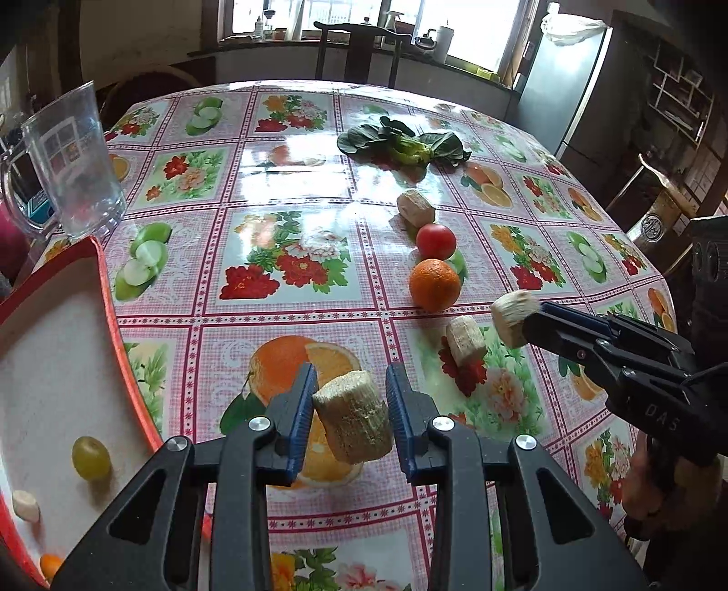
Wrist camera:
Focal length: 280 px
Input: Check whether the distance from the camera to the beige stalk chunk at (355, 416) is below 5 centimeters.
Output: no
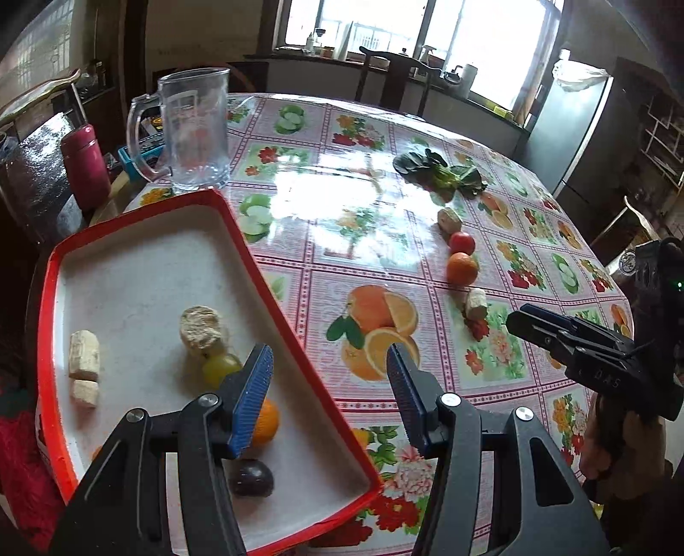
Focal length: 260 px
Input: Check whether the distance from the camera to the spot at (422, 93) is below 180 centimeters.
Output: yes
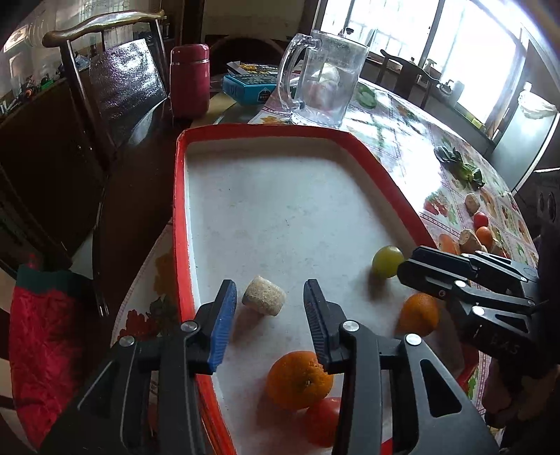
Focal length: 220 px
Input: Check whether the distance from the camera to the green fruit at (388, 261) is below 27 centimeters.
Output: yes
